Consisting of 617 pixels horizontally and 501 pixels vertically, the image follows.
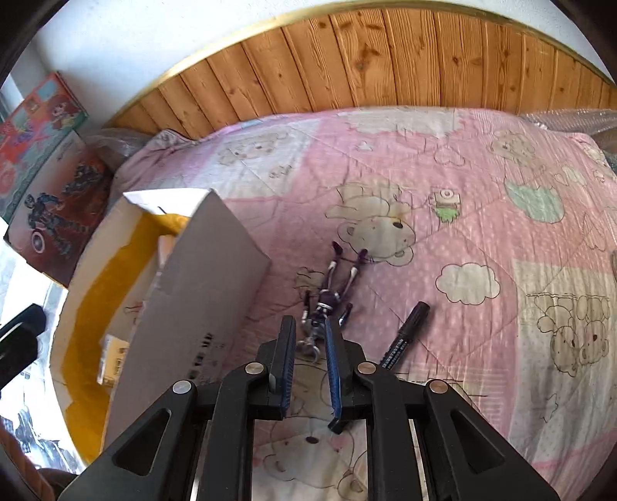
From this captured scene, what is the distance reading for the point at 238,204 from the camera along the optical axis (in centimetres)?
35.5

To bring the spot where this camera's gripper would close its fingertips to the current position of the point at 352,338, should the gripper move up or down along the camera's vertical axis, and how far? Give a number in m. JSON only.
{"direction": "down", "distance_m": 0.035}

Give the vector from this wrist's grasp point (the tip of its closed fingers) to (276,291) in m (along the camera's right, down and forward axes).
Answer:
(-0.038, -0.002, 0.123)

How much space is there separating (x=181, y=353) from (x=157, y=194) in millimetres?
171

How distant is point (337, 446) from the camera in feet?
0.515

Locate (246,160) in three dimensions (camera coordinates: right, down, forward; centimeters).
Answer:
(-12.7, -19.6, 42.9)

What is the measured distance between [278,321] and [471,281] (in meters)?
0.195

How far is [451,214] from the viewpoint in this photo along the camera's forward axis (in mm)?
231

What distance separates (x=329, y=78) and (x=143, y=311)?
1.607 ft

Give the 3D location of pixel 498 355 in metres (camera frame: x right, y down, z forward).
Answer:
(0.166, 0.085, 0.147)

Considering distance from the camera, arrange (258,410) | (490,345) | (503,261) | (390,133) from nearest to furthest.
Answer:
(258,410) < (490,345) < (503,261) < (390,133)

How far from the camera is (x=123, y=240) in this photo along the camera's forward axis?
0.899 ft

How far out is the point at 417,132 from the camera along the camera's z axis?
31.9 centimetres

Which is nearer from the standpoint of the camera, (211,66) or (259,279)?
(259,279)

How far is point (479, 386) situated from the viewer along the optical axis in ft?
0.464

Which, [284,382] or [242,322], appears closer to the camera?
[284,382]

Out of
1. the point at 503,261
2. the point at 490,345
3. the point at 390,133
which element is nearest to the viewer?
the point at 490,345

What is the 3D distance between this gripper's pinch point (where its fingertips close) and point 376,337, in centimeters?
9.5

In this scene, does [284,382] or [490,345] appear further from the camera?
[490,345]

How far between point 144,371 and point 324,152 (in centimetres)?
37.1

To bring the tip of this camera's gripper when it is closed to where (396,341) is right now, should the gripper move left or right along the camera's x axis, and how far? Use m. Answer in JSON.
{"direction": "right", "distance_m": 0.070}

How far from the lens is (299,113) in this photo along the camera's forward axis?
464 millimetres

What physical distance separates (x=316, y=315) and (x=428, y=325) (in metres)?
0.102

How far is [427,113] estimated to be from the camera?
0.339 meters

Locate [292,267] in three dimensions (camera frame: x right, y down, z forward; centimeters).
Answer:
(-2.0, 0.9, 26.1)

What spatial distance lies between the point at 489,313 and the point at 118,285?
468mm

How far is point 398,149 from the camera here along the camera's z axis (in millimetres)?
310
